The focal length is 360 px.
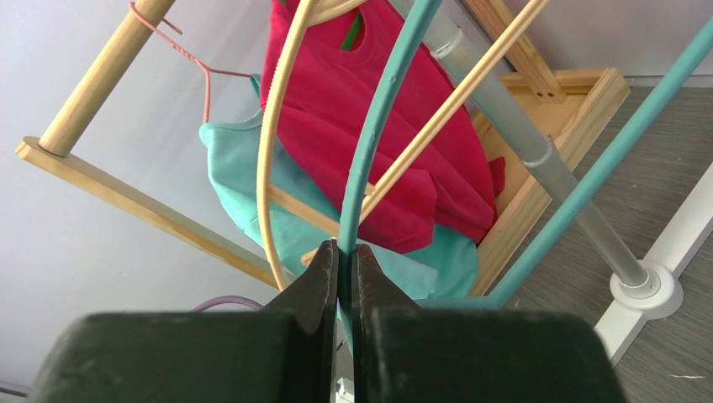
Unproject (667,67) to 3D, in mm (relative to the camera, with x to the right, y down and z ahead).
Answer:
(444, -195, 507)

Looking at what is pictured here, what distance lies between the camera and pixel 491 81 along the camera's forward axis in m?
0.234

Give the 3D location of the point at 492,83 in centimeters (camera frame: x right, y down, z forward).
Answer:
(9.1, -8.0, 23.5)

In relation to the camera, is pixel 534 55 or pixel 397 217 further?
pixel 534 55

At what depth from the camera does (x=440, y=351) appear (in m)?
0.032

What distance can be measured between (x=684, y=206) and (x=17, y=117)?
84.7 centimetres

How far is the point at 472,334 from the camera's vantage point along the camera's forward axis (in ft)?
0.108

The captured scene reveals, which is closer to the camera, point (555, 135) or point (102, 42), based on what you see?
point (102, 42)

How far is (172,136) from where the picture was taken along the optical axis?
57.4 cm

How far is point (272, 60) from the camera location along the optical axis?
36.4 cm

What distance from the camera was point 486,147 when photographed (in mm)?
706

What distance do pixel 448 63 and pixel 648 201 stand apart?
15.08 inches

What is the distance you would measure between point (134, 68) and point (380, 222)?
0.434 m

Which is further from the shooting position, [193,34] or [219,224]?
[219,224]

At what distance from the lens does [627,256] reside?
34.3 centimetres

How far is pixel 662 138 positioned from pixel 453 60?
16.66 inches

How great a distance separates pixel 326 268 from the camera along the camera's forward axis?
0.355ft

